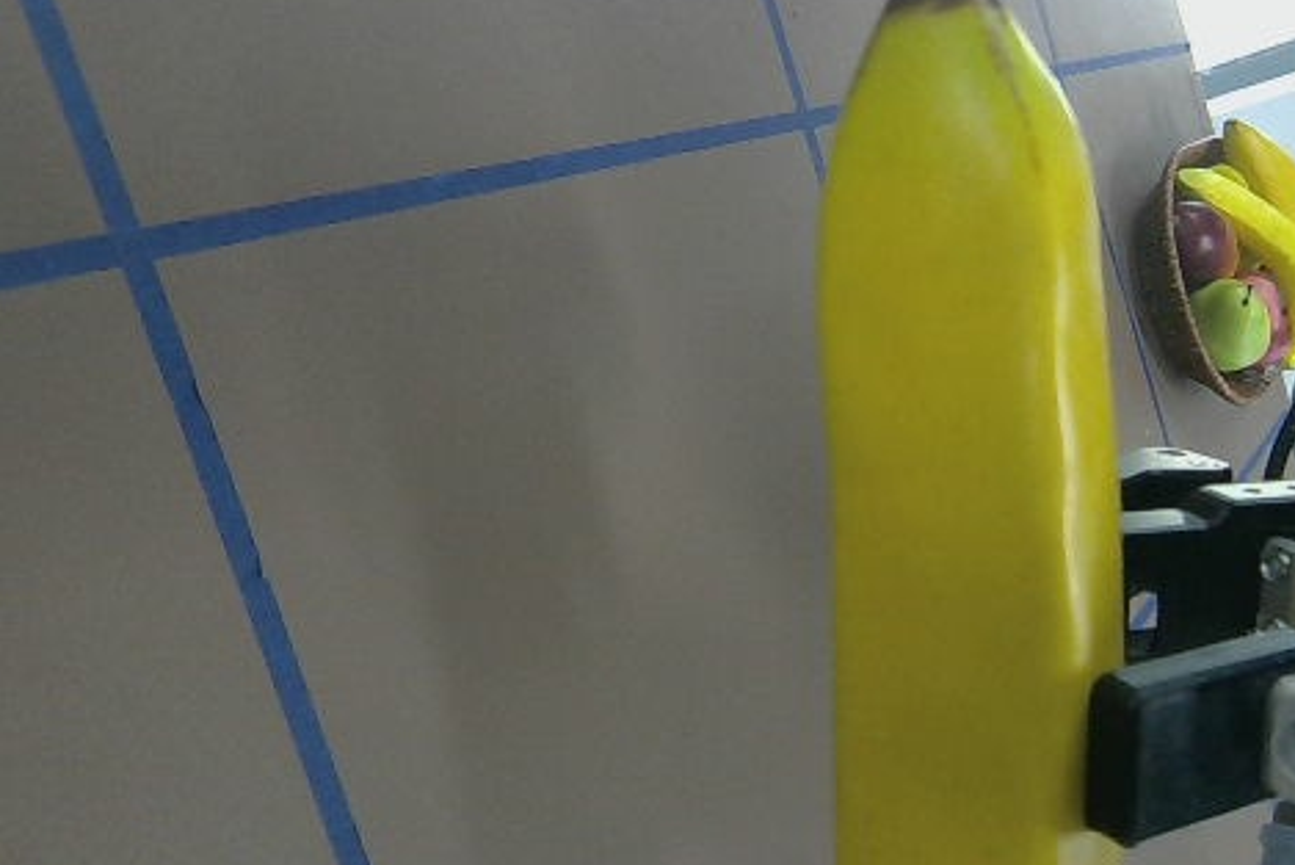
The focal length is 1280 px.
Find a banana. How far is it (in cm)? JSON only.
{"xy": [959, 294], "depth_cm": 15.1}
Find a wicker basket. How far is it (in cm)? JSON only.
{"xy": [1155, 247], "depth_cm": 105.5}
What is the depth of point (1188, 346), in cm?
105.1
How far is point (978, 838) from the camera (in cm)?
15.8
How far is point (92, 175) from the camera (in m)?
0.369
